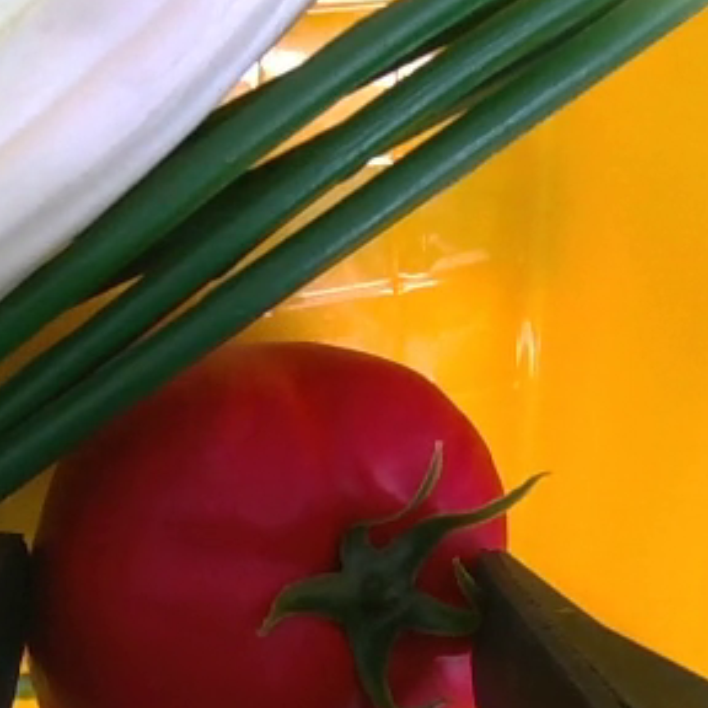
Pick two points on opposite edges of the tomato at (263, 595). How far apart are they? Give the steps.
Actual size ~ 6.0 cm
Opposite edges: (35, 553), (466, 634)
Size in pixels = sqrt((466 - 35)**2 + (634 - 553)**2) = 439 px
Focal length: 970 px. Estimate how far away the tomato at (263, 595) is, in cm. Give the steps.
Depth = focal length * actual size / size in pixels = 970 * 6.0 / 439 = 13.3 cm
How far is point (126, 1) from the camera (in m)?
0.105
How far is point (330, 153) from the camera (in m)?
0.116
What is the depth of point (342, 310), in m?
0.191
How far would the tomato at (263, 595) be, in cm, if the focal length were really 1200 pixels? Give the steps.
Depth = focal length * actual size / size in pixels = 1200 * 6.0 / 439 = 16.4 cm
